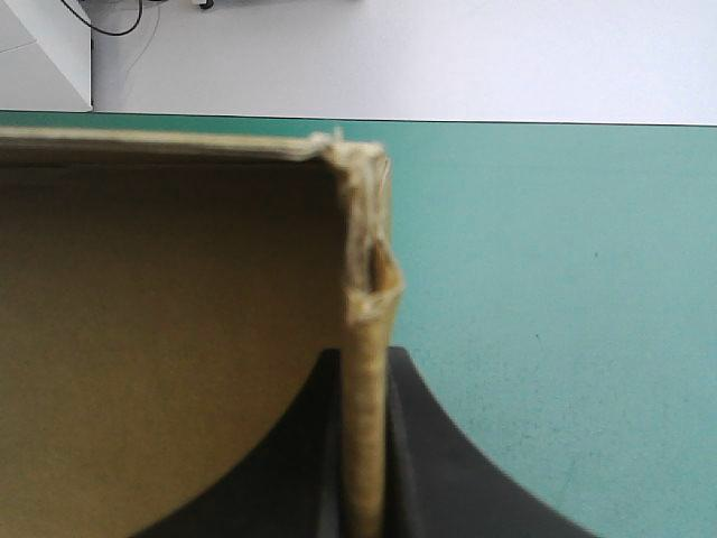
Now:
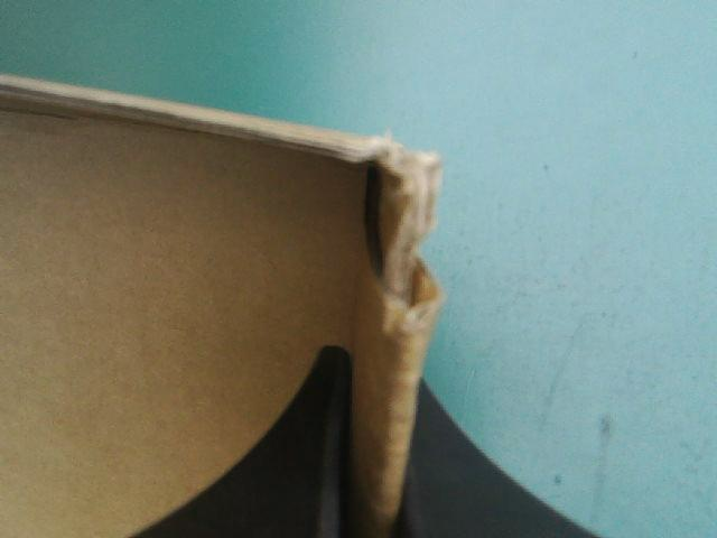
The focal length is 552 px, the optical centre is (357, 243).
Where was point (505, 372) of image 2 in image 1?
hidden
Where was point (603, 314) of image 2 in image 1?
[590, 454]
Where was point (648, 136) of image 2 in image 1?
[610, 316]
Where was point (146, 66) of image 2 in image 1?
hidden
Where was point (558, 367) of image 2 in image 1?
[558, 498]
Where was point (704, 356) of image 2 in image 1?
[674, 490]
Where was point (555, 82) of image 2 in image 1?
[538, 276]
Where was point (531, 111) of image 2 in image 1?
[522, 296]
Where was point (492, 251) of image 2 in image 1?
[499, 401]
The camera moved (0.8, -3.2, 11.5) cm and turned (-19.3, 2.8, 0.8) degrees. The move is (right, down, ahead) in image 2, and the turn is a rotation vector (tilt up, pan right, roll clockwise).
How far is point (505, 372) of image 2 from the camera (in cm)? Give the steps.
In image 1: hidden, so can't triangulate
Depth ≈ 30.3 cm
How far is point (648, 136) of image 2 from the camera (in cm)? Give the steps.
In image 1: (610, 316)
Lens distortion: small
Without the rotation = (610, 316) rotated by (19.3, -2.8, -0.8) degrees = (581, 125)
Parallax in x = 581 − 648 = -67 px
Pixels from centre = 581 − 357 = 224 px
Depth = (focal length × move right − pixels from centre × move ahead) / parallax = (552 × 0.8 − 224 × 11.5) / (-67) = (441.6 − 2576) / (-67) = -2134.4 / (-67) = 31.9 cm
